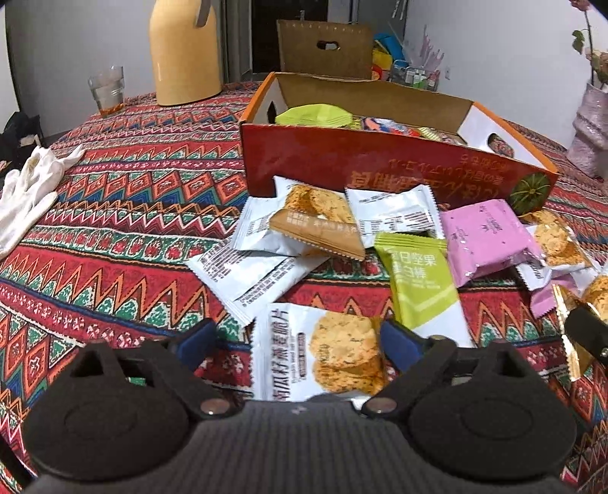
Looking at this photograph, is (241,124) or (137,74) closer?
(241,124)

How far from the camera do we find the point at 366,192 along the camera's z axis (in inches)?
8.96

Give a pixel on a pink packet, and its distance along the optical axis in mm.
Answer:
(486, 235), 179 mm

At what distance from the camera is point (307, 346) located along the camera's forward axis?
0.462 ft

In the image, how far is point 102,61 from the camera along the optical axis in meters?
1.880

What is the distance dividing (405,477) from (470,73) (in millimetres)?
1820

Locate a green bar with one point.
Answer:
(421, 281)

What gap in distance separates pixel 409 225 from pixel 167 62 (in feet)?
1.683

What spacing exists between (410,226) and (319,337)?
0.113 metres

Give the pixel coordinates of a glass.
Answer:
[106,89]

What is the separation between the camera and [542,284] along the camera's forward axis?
0.155 metres

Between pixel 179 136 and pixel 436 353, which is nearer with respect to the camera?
pixel 436 353

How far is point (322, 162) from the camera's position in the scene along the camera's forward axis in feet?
0.709

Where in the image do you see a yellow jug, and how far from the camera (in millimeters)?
(182,57), 399 millimeters

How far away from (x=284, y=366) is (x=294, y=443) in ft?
0.301

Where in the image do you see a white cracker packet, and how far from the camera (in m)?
[319, 353], 0.137 m

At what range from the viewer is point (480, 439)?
0.040 meters

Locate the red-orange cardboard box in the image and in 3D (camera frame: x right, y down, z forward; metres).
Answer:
(380, 167), at (0.065, -0.070, 0.216)

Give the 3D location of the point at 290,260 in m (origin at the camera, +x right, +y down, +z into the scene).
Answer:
(-0.006, 0.004, 0.182)

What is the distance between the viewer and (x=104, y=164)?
300 mm

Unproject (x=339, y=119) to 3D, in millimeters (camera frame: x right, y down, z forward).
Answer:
(30, -100, 193)

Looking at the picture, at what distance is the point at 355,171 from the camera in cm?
22.1

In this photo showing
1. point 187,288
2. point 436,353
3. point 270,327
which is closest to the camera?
point 436,353
